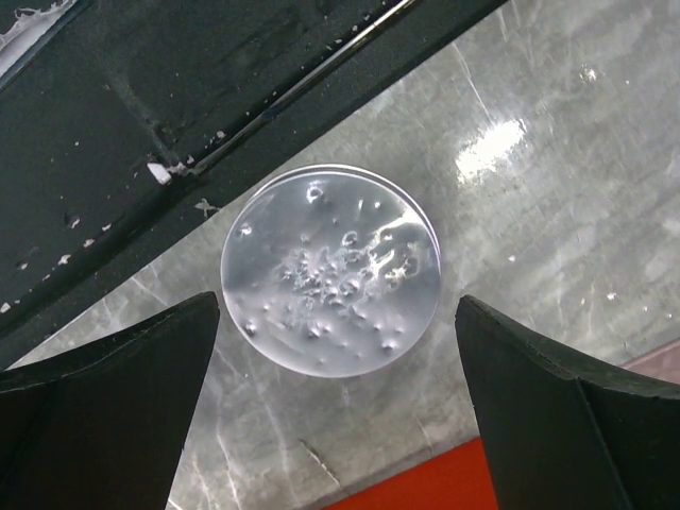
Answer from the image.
greater camera distance (the surface at (35, 325), the surface at (264, 218)): surface at (35, 325)
the surface at (275, 381) depth value (m): 0.187
depth excess of the surface at (288, 75) over the surface at (587, 470) (m): 0.080
farther from viewpoint the surface at (459, 284) vs the surface at (287, 71): surface at (459, 284)
